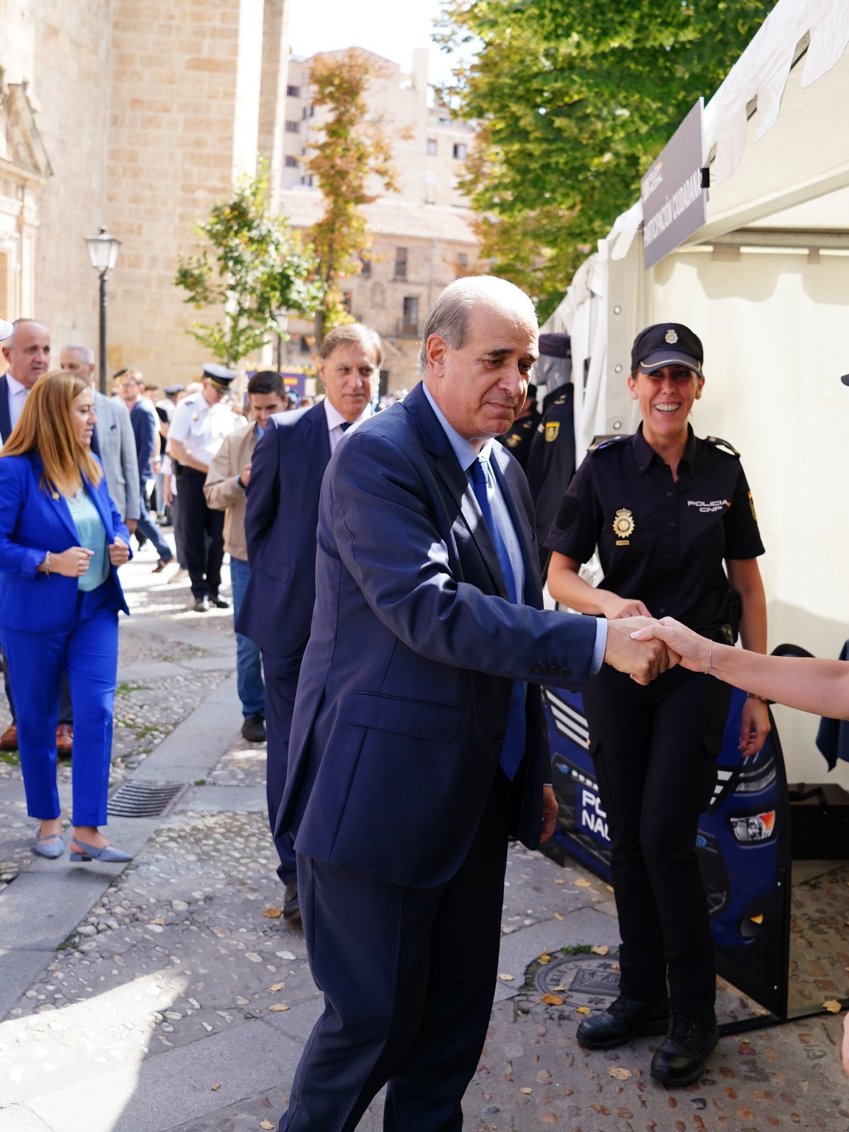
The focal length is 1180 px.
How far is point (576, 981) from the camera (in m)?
4.285
